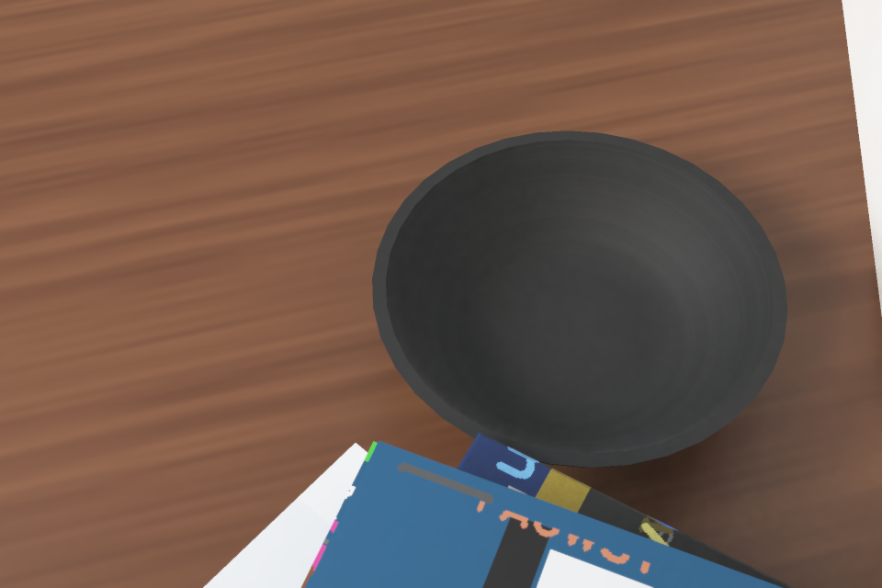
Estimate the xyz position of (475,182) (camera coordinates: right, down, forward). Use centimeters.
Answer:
(0.8, -2.7, 25.6)

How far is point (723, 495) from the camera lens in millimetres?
229

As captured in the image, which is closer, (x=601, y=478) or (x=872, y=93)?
(x=601, y=478)

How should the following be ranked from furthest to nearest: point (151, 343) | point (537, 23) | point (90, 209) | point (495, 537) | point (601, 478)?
point (537, 23) > point (90, 209) > point (151, 343) > point (601, 478) > point (495, 537)

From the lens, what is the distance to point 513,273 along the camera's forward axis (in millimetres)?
260

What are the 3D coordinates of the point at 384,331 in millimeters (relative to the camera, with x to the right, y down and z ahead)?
(-12, 8, 226)

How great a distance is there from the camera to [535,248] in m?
0.263

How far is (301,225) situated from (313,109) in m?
0.042

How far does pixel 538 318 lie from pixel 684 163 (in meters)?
0.050

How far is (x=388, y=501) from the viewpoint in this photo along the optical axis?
16.5 centimetres

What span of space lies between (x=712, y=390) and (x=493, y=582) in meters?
0.090

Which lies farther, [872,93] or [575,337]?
[872,93]

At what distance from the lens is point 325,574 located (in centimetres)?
15.9

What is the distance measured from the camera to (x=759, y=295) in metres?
0.234

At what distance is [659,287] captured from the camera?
0.838ft

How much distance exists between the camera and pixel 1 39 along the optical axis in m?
0.319

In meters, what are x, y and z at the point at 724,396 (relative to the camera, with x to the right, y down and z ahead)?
(0.059, 0.021, 0.222)

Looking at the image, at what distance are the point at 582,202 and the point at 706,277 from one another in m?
0.036

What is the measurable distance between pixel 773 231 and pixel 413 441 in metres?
0.108

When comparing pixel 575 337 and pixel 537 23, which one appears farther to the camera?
pixel 537 23

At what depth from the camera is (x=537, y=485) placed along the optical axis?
20.0 centimetres

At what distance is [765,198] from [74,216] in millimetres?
181

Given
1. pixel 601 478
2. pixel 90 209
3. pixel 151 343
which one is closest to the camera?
pixel 601 478
